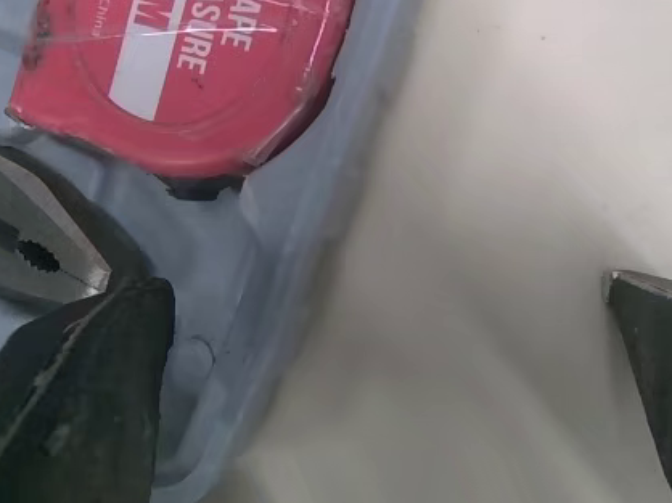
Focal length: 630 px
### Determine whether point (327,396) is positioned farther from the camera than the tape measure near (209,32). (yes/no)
Yes

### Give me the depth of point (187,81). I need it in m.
Roughly 0.094 meters

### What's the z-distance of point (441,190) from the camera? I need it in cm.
Roughly 10.8 centimeters

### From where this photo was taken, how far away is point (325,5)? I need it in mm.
Roughly 90 millimeters

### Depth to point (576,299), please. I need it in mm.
Roughly 102 millimeters

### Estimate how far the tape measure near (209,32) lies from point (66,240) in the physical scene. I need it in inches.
Roughly 1.8 inches

